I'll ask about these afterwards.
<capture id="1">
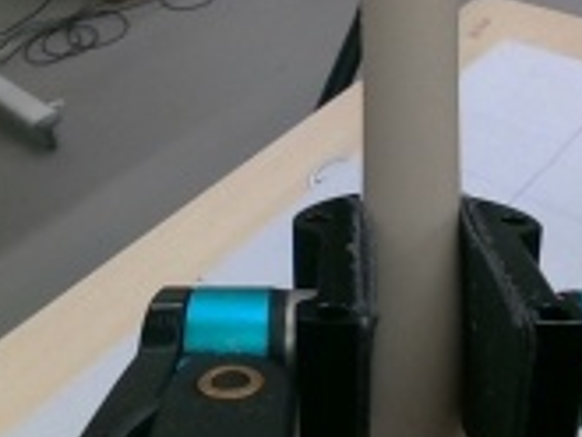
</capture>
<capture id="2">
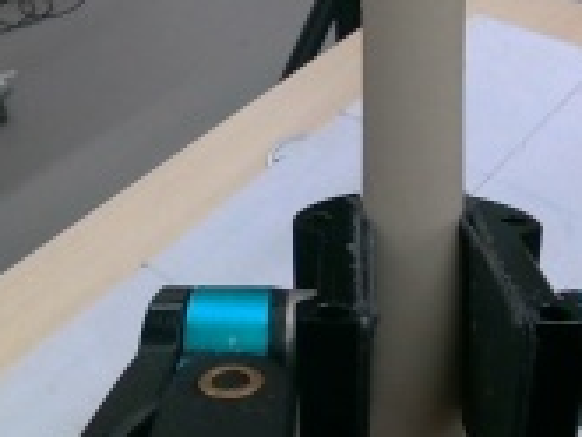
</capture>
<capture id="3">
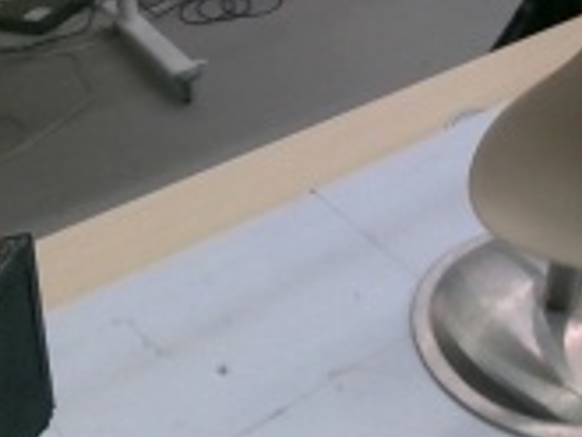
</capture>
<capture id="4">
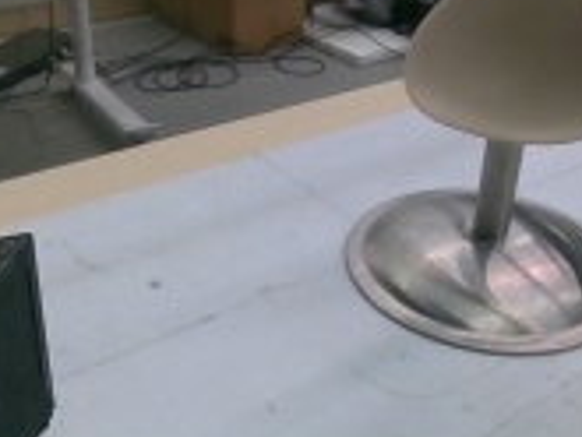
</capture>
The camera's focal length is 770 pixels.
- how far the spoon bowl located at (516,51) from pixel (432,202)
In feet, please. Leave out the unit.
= 0.5
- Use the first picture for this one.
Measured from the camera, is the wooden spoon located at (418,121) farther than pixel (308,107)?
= no
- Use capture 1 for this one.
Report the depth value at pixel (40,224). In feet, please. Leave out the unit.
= 5.4
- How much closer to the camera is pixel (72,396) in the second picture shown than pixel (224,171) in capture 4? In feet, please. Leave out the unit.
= 0.2
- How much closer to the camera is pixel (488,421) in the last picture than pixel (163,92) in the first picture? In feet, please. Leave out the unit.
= 5.5
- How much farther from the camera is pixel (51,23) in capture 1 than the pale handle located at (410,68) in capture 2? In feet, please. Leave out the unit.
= 7.4
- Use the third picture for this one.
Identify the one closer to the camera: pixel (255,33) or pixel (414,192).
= pixel (414,192)
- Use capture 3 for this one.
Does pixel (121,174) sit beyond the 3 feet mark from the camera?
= yes
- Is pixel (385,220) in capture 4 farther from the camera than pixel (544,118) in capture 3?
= yes
